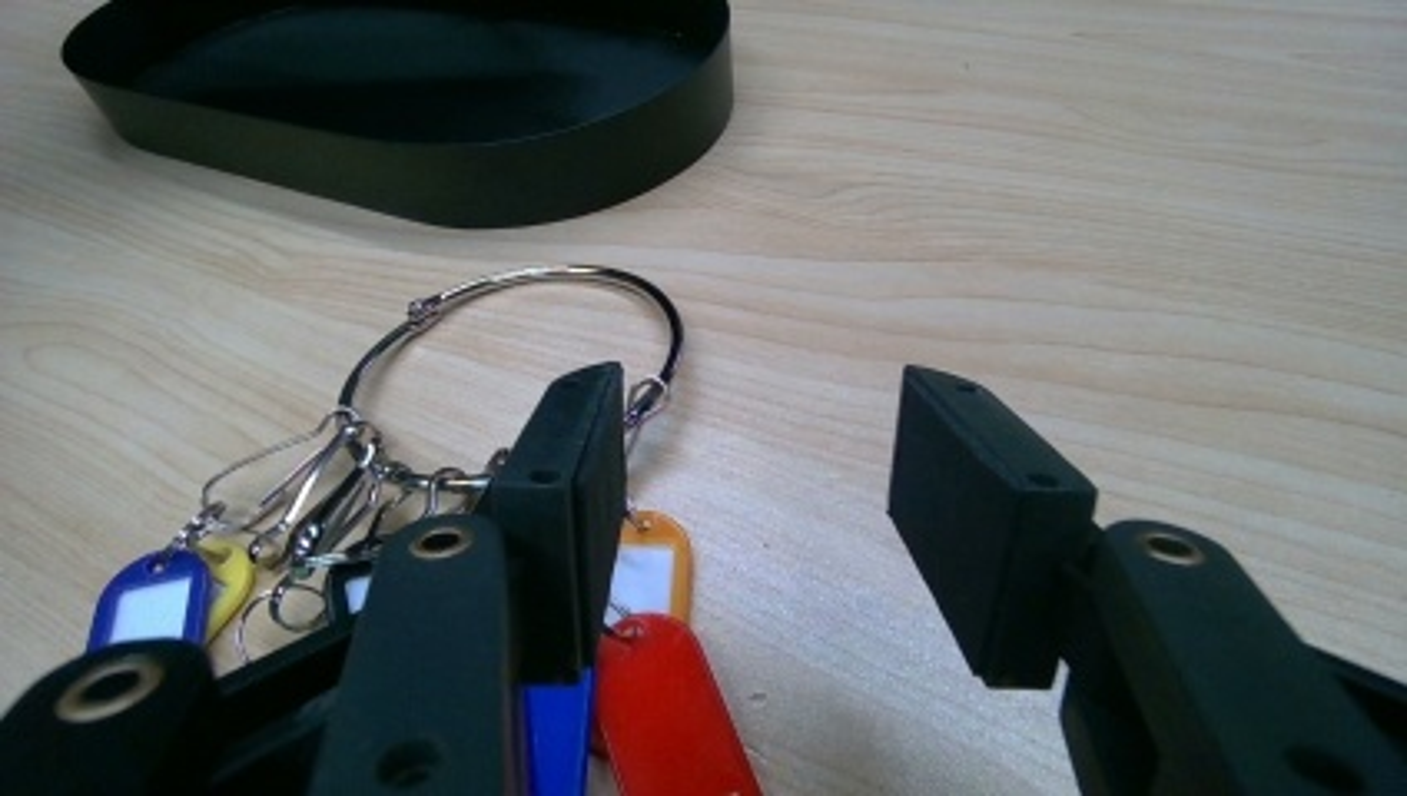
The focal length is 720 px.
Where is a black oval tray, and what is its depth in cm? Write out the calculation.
Position in the image: (456, 114)
Opposite edges: (107, 114), (728, 114)
Apparent size = 728 - 107 = 621 px
Actual size ≈ 24.0 cm
Distance from the camera = focal length * actual size / apparent size = 720 * 24.0 / 621 = 27.8 cm
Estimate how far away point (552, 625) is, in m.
0.077
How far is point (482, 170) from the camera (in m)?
0.217
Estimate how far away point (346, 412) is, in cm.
17.4
